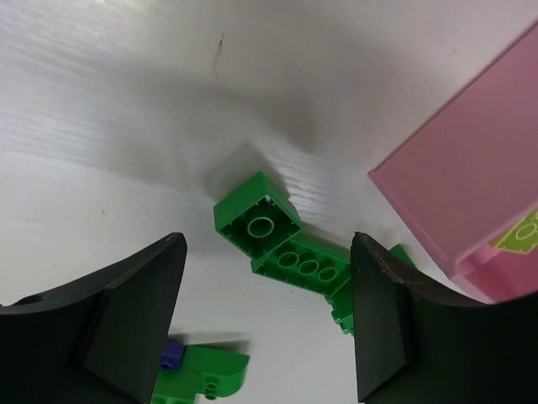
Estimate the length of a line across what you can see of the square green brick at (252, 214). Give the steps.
True size ≈ 3.5 cm
Edges: (234, 190), (276, 246)
Size in pixels = √((276 - 234)² + (246 - 190)²) = 70 px
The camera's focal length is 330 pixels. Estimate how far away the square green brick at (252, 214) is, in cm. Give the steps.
Depth = focal length × true size / size in pixels = 330 × 3.5 / 70 = 16.5 cm
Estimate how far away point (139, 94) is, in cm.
13.4
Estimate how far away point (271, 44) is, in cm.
13.2
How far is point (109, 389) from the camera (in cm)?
8.1
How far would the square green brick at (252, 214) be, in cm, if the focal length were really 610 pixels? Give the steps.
Depth = focal length × true size / size in pixels = 610 × 3.5 / 70 = 30.5 cm
